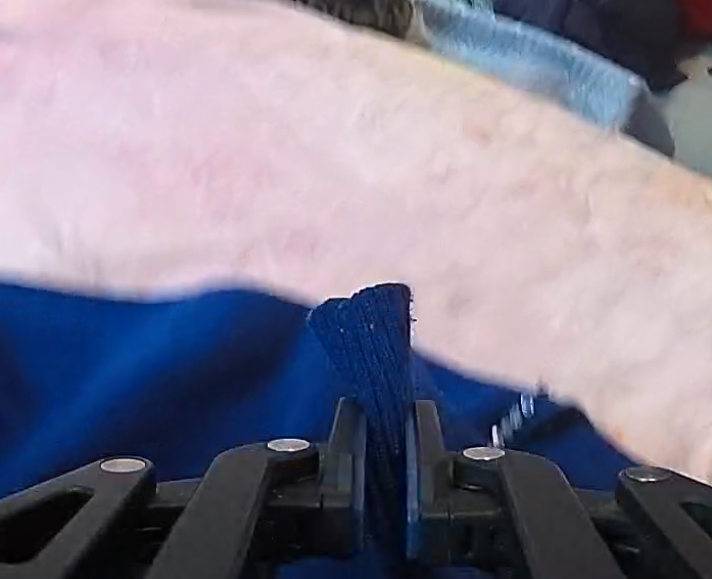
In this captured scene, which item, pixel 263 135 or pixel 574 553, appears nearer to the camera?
pixel 574 553

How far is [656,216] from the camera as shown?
541 mm

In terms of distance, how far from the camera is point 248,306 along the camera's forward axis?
0.995ft

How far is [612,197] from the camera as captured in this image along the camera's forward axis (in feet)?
1.816

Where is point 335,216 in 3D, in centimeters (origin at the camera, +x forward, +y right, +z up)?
(43.4, -1.2, 4.2)

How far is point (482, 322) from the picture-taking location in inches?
14.71

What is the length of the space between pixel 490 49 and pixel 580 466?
77.7 centimetres

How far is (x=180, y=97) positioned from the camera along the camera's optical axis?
53.6cm

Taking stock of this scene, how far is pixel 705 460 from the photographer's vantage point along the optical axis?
310mm

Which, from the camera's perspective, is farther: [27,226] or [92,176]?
[92,176]

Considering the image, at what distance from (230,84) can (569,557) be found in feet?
1.830

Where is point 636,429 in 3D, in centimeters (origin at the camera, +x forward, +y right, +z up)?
(32.3, 12.5, -6.4)

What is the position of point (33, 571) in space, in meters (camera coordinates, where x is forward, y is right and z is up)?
(0.065, -0.031, -0.027)

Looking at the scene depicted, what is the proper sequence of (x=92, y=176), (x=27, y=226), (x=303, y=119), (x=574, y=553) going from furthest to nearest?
(x=303, y=119)
(x=92, y=176)
(x=27, y=226)
(x=574, y=553)

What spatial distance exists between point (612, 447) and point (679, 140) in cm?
160.6

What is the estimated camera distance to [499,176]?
53.5cm

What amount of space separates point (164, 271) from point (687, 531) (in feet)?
1.015

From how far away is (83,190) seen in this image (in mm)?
400

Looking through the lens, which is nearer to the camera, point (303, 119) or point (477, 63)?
point (303, 119)

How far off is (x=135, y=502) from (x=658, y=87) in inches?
72.60

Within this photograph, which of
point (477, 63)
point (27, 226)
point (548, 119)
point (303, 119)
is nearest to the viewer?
point (27, 226)

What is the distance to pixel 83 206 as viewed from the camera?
38.7 cm

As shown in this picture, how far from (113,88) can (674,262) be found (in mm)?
415
